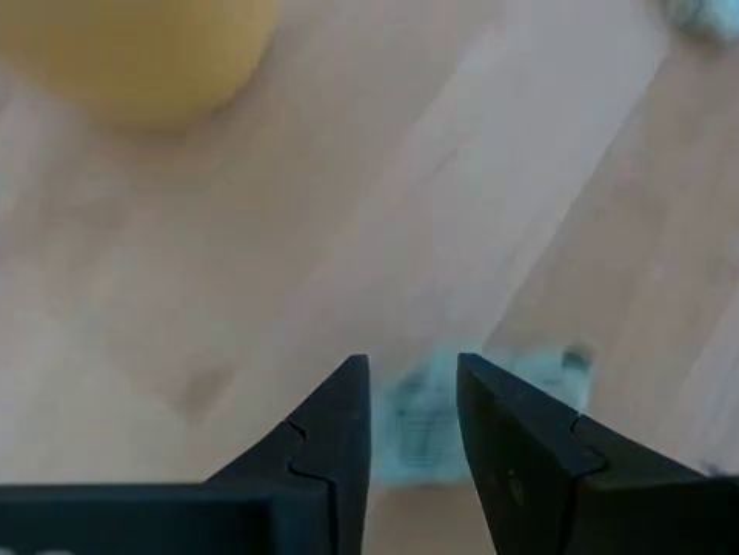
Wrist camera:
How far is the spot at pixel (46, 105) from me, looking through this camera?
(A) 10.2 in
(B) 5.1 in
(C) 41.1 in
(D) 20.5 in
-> (B) 5.1 in
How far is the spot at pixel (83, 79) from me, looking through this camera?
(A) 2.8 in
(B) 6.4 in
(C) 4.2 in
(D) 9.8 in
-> (C) 4.2 in
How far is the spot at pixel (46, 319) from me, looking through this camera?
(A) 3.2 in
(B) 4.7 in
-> (B) 4.7 in
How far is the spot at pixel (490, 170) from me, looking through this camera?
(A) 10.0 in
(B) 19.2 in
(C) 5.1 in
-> (C) 5.1 in
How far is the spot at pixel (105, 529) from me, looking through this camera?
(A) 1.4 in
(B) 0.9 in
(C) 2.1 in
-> (A) 1.4 in
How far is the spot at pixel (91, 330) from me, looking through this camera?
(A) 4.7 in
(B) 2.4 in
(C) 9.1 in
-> (A) 4.7 in
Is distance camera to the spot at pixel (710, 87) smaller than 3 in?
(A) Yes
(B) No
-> (B) No
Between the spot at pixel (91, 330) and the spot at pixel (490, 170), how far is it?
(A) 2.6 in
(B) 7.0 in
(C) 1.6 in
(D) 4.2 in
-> (D) 4.2 in
